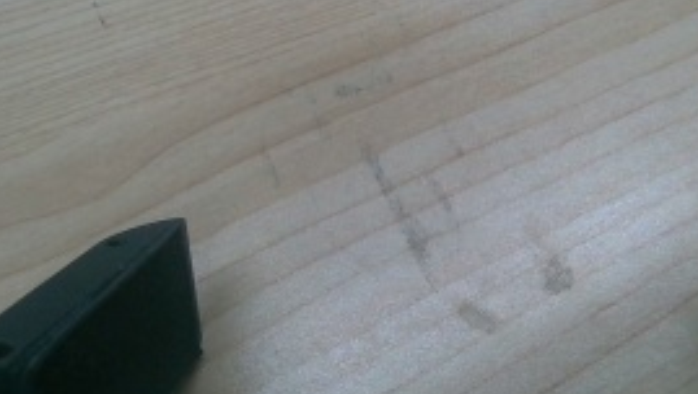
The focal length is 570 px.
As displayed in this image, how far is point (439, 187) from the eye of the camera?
0.12 meters

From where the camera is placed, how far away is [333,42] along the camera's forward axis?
13.3 cm

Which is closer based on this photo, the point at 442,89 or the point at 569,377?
the point at 569,377

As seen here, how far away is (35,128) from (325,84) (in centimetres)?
6.4

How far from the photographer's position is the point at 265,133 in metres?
0.12

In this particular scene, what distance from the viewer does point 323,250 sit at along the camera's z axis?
0.11 meters

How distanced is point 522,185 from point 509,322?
0.03 m

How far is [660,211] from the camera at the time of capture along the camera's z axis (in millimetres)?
110

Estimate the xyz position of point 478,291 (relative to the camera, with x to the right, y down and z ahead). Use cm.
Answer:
(2.5, 1.8, 10.7)

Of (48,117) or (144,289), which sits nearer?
(144,289)

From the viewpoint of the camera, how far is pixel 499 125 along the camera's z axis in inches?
4.78

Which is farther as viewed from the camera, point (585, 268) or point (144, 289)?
point (585, 268)

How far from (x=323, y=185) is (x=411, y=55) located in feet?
0.12

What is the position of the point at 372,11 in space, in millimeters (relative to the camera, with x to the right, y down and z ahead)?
(6, -44, 136)

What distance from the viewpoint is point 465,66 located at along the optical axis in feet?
0.42

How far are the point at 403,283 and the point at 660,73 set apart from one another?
0.255 ft

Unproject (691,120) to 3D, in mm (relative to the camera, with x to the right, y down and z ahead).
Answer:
(76, -17, 118)

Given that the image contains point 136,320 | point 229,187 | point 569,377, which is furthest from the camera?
point 229,187

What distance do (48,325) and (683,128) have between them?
0.402ft

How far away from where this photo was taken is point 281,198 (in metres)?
0.12

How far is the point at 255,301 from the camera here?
0.363 feet

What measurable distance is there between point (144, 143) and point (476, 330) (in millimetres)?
80

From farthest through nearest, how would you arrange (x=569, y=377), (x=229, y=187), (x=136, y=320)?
(x=229, y=187) → (x=569, y=377) → (x=136, y=320)
